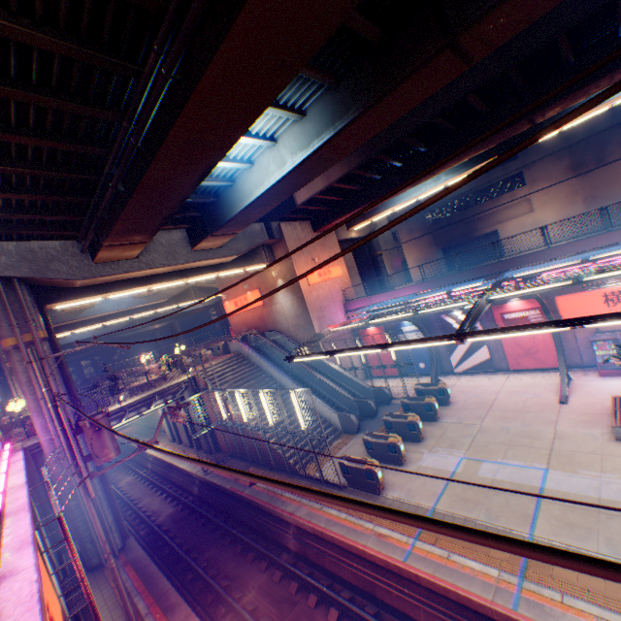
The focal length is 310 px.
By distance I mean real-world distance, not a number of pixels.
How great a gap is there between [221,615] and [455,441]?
463 inches

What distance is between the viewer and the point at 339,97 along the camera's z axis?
10422mm

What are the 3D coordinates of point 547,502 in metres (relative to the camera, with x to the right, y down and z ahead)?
(7.69, 6.22, 10.07)

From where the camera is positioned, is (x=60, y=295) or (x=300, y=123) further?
(x=60, y=295)

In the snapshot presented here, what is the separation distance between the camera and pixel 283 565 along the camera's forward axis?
12.4 meters

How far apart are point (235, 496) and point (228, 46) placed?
63.1ft

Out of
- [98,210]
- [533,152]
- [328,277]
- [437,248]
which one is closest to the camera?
[98,210]

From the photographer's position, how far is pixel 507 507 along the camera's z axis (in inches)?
407

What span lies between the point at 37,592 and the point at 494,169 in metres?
44.1

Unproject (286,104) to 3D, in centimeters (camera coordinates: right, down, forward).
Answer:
(-84, -728, 1097)

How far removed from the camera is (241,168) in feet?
45.3

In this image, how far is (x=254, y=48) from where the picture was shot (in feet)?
20.6

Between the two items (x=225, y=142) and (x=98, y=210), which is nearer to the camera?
(x=225, y=142)

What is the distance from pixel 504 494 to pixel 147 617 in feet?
43.1

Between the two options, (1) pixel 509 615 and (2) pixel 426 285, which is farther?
(2) pixel 426 285

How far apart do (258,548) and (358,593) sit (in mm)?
4987

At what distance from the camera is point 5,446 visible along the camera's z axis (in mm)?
13938

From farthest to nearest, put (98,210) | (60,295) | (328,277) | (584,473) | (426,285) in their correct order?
(328,277) → (426,285) → (60,295) → (98,210) → (584,473)

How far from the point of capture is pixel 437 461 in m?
13.8

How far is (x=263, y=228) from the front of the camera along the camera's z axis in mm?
23953

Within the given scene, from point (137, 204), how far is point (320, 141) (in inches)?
277

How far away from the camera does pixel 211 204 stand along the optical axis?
17.1 metres

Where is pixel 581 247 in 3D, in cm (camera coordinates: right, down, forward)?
(1418, -327, 1623)
